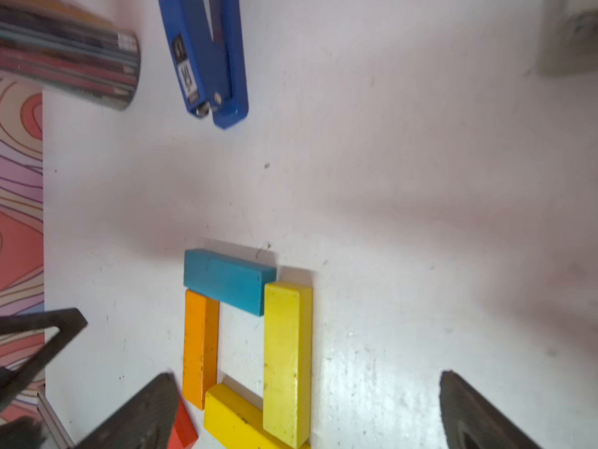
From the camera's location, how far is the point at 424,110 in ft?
0.45

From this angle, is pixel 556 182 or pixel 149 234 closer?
pixel 556 182

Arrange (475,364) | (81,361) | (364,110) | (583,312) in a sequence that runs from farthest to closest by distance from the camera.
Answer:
(81,361) > (364,110) > (475,364) > (583,312)

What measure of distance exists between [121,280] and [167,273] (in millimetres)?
113

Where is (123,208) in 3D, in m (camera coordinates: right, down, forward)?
(-0.214, -0.018, 0.354)

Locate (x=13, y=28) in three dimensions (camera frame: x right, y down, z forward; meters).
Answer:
(-0.237, -0.152, 0.248)

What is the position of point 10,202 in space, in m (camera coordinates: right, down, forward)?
(-0.568, -0.039, 0.581)

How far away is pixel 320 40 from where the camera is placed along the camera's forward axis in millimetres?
176

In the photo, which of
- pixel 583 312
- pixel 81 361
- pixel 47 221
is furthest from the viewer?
pixel 47 221

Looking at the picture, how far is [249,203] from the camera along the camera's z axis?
0.707 ft

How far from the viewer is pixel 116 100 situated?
32.4 centimetres

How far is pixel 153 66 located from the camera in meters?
0.31

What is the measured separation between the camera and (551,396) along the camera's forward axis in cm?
10.7

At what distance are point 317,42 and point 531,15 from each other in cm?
11.1

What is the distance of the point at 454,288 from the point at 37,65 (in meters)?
0.38

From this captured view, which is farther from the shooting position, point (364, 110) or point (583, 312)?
point (364, 110)

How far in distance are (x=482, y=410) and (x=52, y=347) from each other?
0.27 meters

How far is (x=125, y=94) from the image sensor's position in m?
0.32

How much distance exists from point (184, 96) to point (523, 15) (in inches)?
7.72

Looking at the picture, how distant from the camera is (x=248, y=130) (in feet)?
0.71

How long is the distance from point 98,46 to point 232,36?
17.1 centimetres

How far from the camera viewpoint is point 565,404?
0.10 metres

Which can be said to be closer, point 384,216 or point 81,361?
point 384,216
